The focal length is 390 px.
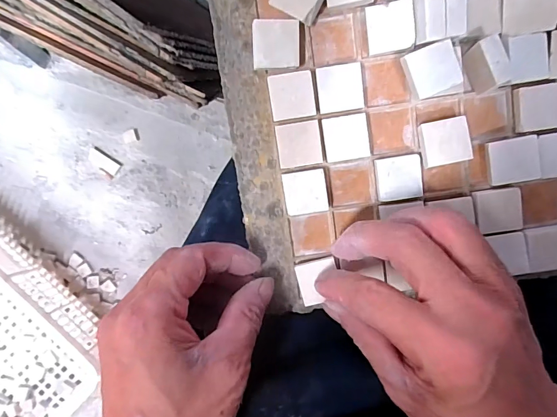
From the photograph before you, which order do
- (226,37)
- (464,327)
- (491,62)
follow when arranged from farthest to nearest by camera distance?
(226,37) > (491,62) > (464,327)

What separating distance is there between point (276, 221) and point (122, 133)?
73.1 centimetres

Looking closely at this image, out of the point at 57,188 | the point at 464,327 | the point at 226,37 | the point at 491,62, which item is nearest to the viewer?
the point at 464,327

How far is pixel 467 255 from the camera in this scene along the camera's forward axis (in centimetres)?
18.4

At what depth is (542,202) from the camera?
242 millimetres

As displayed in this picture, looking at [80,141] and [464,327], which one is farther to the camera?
[80,141]

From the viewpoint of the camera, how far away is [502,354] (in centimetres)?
16.5

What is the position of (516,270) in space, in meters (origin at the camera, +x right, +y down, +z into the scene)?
(0.143, 0.038, 0.237)

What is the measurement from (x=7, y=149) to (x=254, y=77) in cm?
84.5

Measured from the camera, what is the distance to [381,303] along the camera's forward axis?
0.602ft

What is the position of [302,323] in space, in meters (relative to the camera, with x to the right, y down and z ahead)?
(0.015, 0.074, 0.252)

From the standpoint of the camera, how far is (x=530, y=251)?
9.24 inches

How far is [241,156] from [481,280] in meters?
0.145

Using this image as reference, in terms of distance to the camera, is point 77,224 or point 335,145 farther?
point 77,224

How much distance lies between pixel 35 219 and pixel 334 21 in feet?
2.764

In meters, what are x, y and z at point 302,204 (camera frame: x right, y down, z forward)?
(0.014, -0.002, 0.234)

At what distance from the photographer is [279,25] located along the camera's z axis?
8.59 inches

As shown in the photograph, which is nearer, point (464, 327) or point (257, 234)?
point (464, 327)

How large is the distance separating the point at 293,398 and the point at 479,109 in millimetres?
203

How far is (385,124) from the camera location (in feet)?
0.781

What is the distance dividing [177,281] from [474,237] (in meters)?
0.143

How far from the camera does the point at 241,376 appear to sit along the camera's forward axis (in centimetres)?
18.6

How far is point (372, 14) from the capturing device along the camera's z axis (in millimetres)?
218
